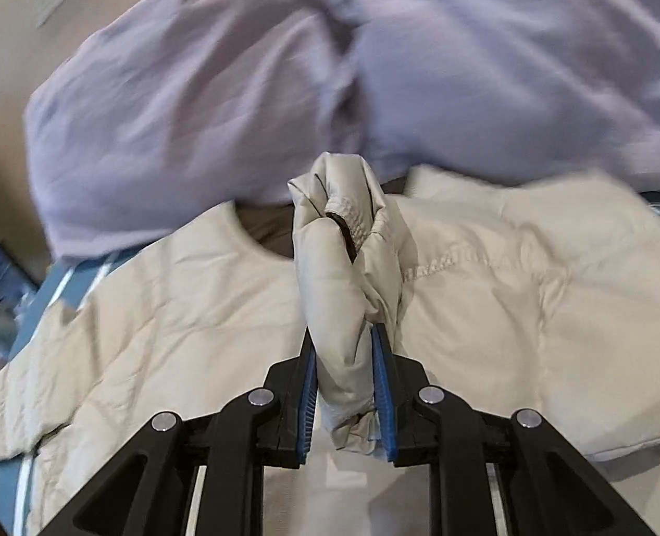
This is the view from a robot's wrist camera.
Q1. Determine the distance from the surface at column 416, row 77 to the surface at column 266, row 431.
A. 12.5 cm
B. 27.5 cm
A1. B

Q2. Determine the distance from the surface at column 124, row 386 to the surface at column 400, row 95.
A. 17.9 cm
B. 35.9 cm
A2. B

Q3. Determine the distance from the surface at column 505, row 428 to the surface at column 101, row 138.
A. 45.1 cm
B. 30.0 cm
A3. A

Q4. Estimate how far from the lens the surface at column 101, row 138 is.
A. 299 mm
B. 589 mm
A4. A

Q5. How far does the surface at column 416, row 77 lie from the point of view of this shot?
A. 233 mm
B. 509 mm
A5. A

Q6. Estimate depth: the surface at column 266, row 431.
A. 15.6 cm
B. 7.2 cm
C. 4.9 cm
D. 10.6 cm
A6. B

